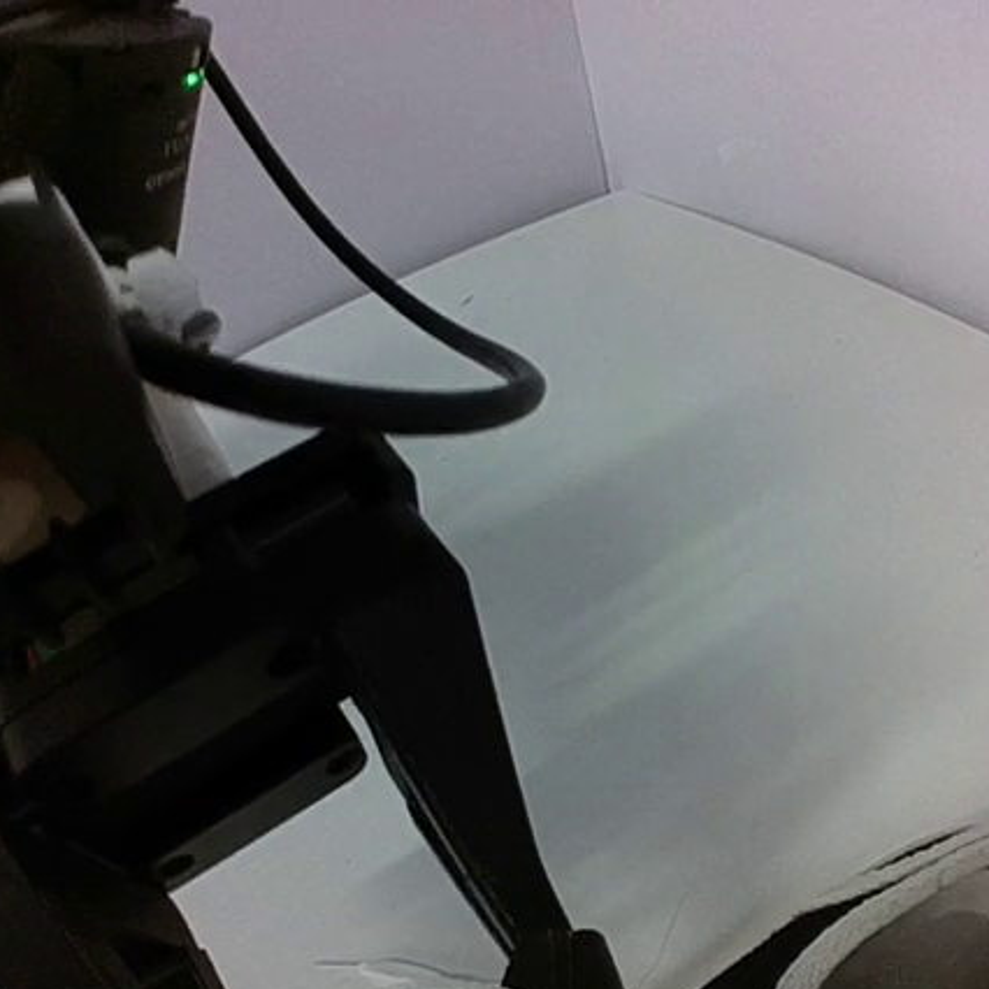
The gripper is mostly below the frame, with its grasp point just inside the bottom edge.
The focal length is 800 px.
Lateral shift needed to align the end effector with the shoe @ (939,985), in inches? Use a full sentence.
In the left-right direction, the shoe @ (939,985) is displaced from the claw by 4.0 inches right.
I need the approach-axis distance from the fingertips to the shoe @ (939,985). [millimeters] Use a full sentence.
The remaining forward travel before the fingers are even with the shoe @ (939,985) is 47 millimeters.
